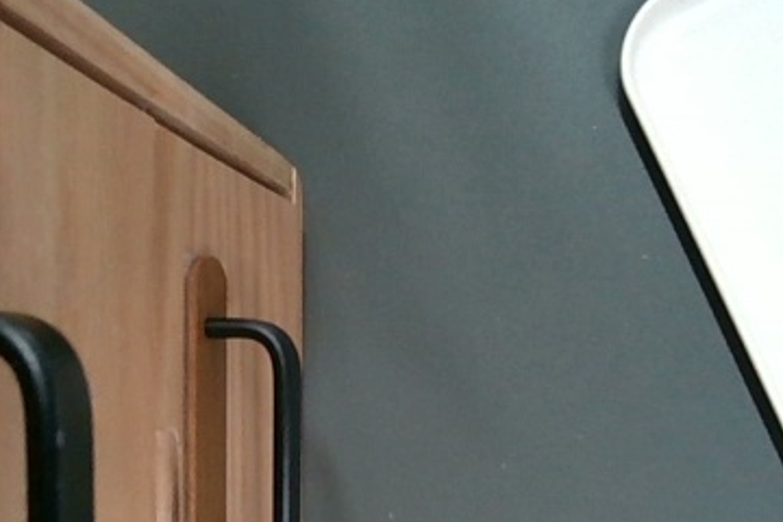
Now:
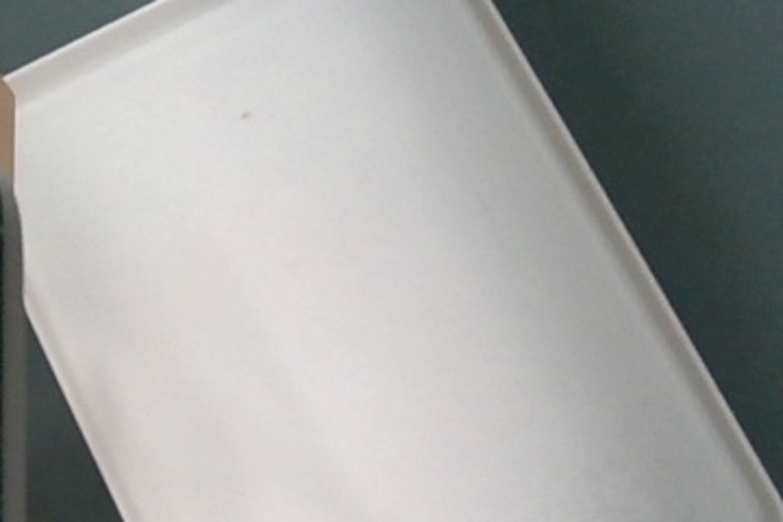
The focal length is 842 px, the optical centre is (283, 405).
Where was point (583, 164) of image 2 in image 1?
out of view
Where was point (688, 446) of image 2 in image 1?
out of view
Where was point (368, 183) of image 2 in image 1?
out of view
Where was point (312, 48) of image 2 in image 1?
out of view
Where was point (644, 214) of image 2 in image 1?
out of view
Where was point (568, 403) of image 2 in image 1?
out of view
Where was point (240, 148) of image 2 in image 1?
out of view
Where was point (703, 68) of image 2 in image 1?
out of view
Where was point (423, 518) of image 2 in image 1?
out of view
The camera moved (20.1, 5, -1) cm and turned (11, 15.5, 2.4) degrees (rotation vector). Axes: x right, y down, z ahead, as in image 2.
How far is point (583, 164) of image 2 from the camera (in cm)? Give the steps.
Match in image 1: out of view, so can't triangulate
Estimated depth: about 41.0 cm
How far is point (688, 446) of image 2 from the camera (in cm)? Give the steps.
Match in image 1: out of view, so can't triangulate
Estimated depth: about 39.6 cm
